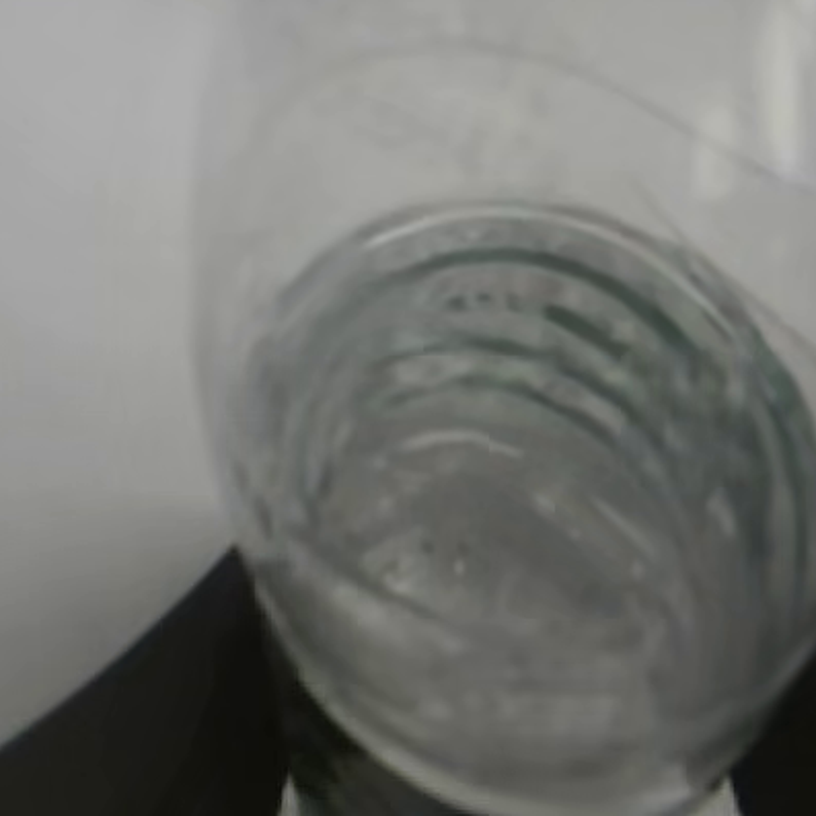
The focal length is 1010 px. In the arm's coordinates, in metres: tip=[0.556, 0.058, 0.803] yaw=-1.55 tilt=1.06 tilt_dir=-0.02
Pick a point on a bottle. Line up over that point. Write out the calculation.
Bottle: at (572, 364)
Where the gripper would land: (487, 705)
Error right in the picture ≈ 0.016 m
Error up in the picture ≈ 0.067 m
Picture right, in the arm's axes = (cos(yaw), sin(yaw)) = (cos(-1.55), sin(-1.55)) = (0.021, -1.000)
Picture up, in the arm's axes = (-sin(yaw), cos(yaw)) = (1.000, 0.021)
Move = error right * picture right + error up * picture up = 0.016 * (0.021, -1.000) + 0.067 * (1.000, 0.021) = (0.067, -0.015) m
Target = tip + move = (0.556, 0.058) + (0.067, -0.015) = (0.623, 0.043) m
Distance to move = sqrt(0.067^2 + (-0.015)^2) = 0.069 m
Lined up already (within 0.02 m)? 0.069 >= 0.02, so no
